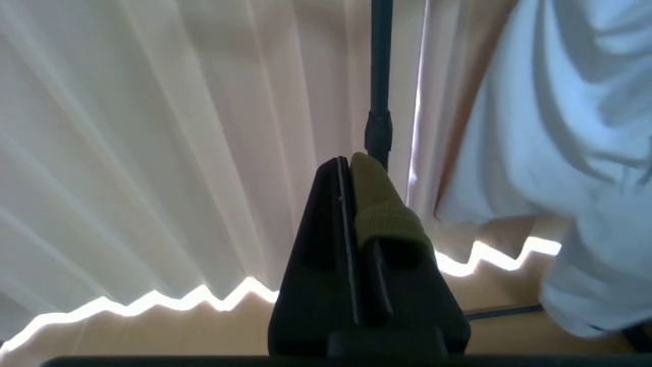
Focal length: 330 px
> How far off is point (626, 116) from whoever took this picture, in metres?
0.435m
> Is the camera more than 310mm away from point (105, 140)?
Yes
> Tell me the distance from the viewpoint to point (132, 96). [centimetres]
53.5cm
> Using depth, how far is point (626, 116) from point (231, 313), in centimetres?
106.8cm
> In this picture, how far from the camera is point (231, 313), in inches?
42.3in
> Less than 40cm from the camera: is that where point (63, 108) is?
No
